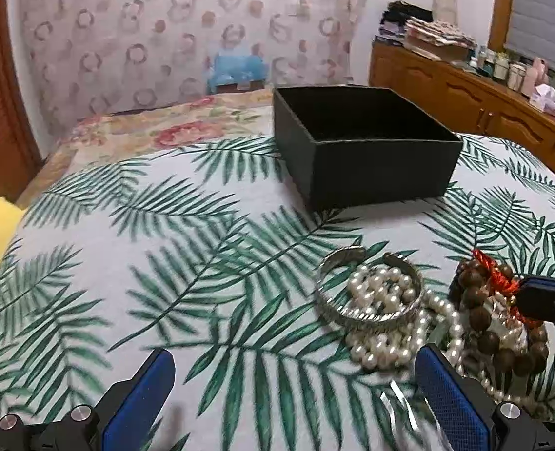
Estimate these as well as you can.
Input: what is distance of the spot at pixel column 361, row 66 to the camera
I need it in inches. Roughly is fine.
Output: Depth: 78 in.
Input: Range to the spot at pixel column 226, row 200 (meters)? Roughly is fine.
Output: Around 0.23 m.
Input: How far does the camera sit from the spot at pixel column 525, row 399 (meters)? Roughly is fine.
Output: Roughly 0.10 m from the viewpoint.
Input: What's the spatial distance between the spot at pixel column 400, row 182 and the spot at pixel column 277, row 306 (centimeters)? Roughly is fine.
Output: I get 13 cm.
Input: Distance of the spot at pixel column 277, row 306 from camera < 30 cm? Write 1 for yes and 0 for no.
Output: 1
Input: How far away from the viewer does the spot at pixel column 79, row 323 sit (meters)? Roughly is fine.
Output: It's 0.15 m away.
